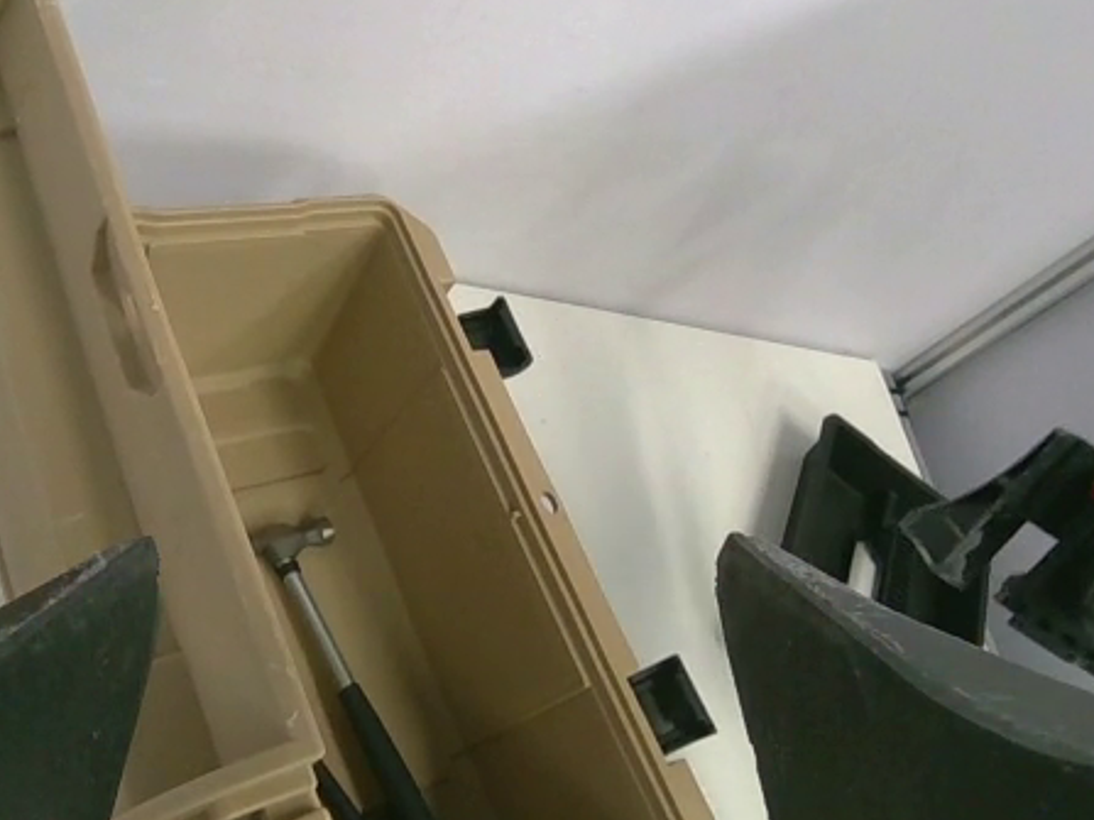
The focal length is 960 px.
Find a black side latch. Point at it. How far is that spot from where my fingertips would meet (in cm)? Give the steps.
Where the fingertips would meet: at (436, 557), depth: about 14.9 cm
Black side latch: at (666, 693), depth: about 54.4 cm
Forward = object depth - fingertip depth = 54.4 - 14.9 = 39.5 cm
Right of the fingertips: about 12.6 cm
Down from the fingertips: about 12.5 cm
Total distance = sqrt(forward^2 + right^2 + down^2) = sqrt(39.5^2 + 12.6^2 + 12.5^2) = 43.3 cm
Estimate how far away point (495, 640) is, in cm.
57.3
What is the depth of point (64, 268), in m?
0.21
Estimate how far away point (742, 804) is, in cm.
69.9
